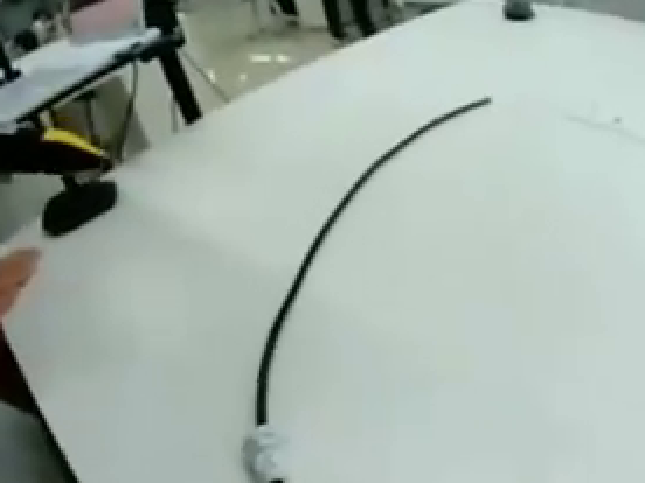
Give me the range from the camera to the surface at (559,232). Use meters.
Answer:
0.350 m
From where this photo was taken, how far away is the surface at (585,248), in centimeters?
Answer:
33.0 cm
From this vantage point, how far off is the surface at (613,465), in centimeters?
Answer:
20.1 cm
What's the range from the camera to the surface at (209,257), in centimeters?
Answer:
40.6 cm
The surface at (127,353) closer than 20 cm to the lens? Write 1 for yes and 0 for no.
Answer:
0
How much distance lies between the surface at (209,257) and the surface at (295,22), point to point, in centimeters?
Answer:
420.0 cm
